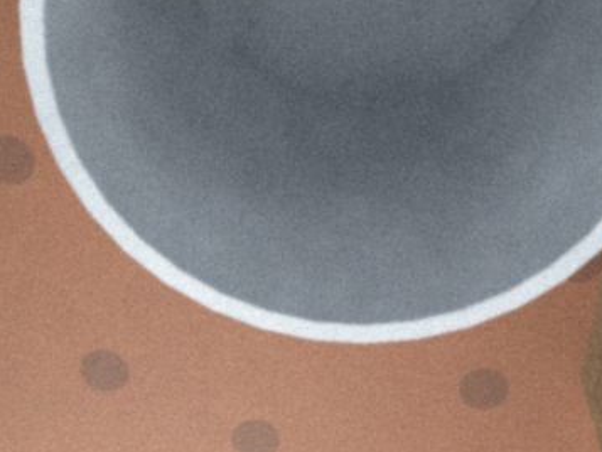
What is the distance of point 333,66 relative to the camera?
0.240 m

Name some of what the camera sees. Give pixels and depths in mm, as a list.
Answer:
- mug (390, 21): 235 mm

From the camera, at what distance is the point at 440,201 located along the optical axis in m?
0.189

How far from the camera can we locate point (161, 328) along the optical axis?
28.1 cm

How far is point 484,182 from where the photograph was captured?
0.188 meters

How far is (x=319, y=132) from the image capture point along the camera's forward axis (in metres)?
0.222

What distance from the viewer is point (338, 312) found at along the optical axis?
0.162 metres

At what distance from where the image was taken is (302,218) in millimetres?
187
